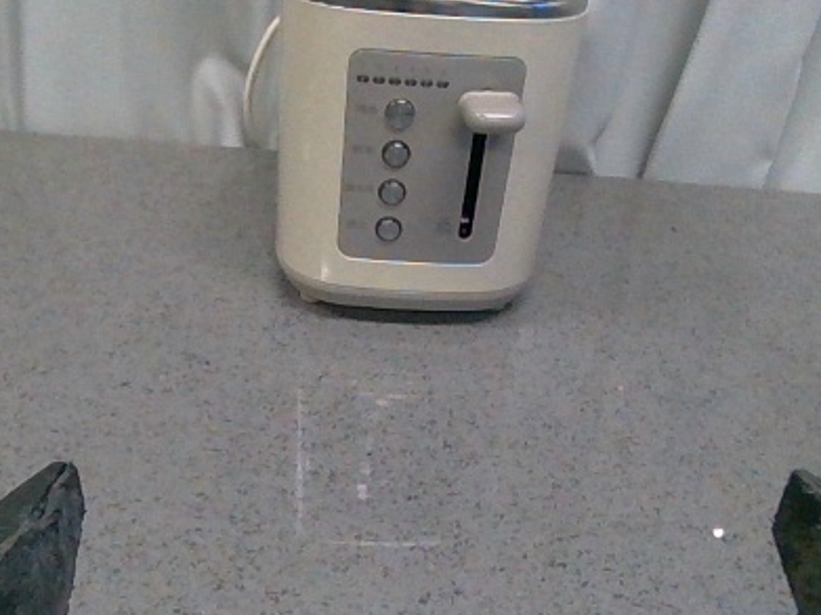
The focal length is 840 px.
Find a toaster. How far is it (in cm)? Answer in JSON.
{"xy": [431, 32], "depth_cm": 39.1}
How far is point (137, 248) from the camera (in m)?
0.55
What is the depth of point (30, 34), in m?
0.66
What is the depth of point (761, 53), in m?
0.63
